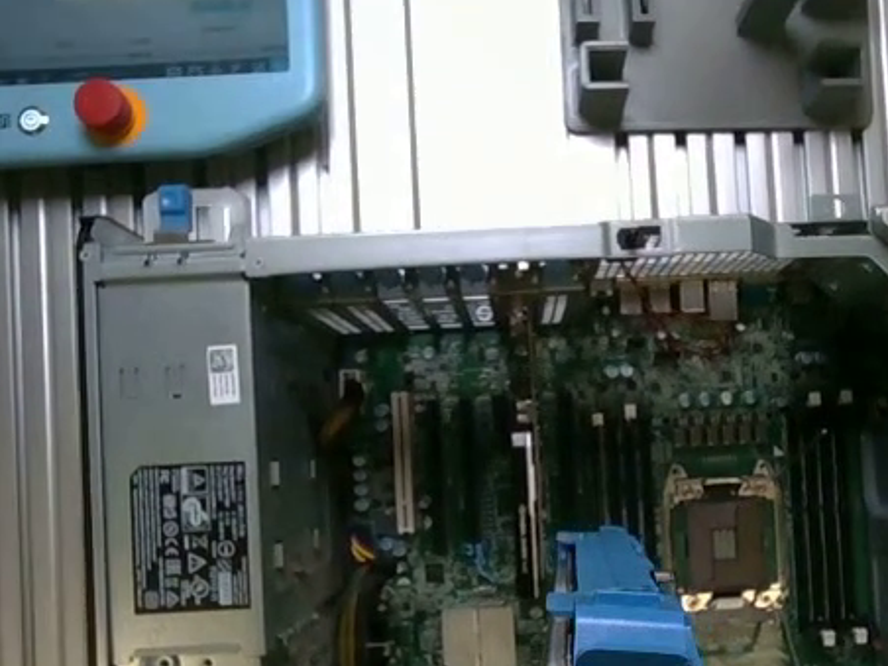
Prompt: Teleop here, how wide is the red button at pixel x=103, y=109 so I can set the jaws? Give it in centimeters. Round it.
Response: I'd put it at 3 cm.

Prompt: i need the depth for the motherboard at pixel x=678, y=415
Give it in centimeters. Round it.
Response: It's roughly 49 cm from the lens.

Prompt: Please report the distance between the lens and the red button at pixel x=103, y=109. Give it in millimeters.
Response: About 448 mm from the camera.

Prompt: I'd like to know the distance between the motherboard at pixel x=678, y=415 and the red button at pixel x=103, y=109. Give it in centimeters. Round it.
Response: It comes to 39 cm.

